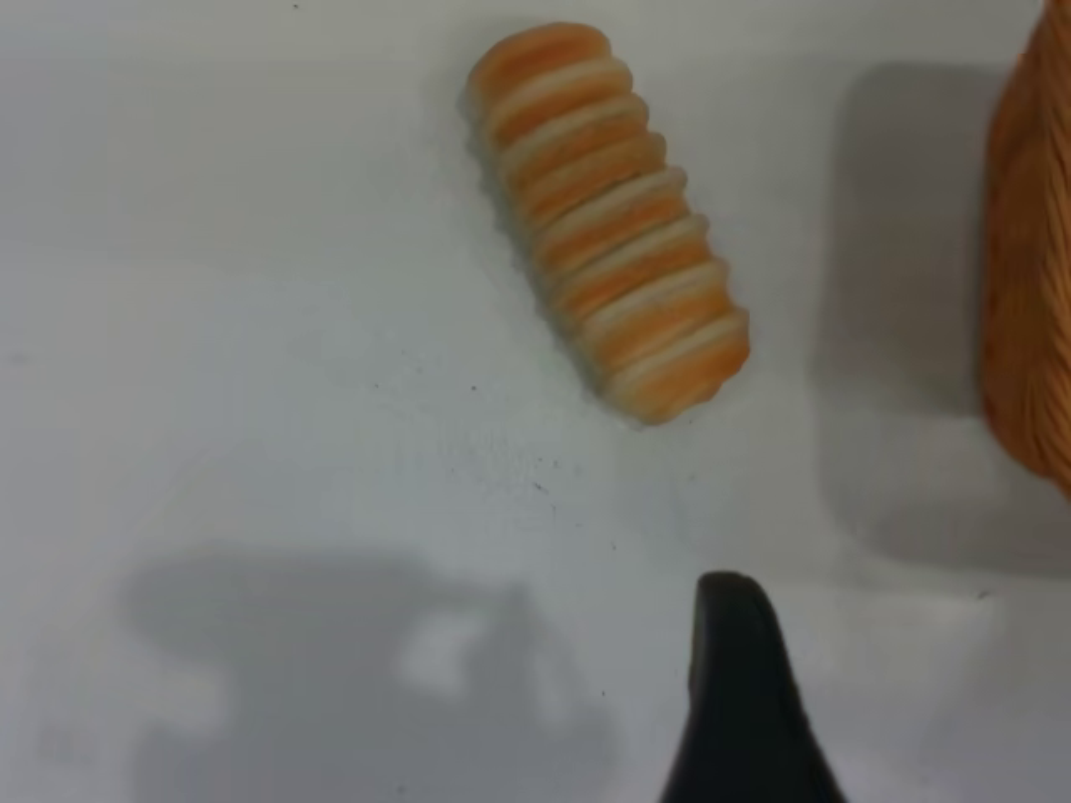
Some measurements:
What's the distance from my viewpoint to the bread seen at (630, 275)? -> 30.8 centimetres.
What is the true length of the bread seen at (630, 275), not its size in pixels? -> 12.4 centimetres.
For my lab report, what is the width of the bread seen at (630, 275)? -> 5.3 centimetres.
